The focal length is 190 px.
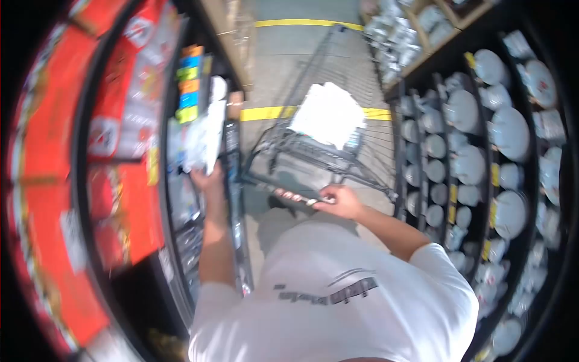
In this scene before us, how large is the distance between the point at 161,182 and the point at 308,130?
29.01 inches

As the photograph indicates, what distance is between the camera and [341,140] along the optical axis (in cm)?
94.2

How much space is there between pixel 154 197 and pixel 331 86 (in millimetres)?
979

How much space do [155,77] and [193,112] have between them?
0.275 m

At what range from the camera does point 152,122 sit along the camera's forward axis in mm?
365

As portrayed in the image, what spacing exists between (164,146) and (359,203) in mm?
546

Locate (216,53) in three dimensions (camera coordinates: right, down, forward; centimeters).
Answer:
(-38.9, -69.7, 73.5)

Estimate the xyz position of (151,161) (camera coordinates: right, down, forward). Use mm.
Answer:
(-347, -60, 362)

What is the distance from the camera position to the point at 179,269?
0.435 meters

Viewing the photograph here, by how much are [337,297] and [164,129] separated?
0.552 m

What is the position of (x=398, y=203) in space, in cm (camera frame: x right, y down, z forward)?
(90.8, 14.4, 136.8)

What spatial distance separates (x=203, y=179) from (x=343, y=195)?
375 millimetres

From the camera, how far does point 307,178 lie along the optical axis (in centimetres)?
133.3

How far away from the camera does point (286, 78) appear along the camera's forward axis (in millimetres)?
1350

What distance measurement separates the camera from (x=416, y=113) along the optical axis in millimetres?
1007

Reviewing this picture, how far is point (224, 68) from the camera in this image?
866 mm

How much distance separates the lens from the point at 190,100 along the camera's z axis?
1.924 feet

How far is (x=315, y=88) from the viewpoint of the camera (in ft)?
2.972
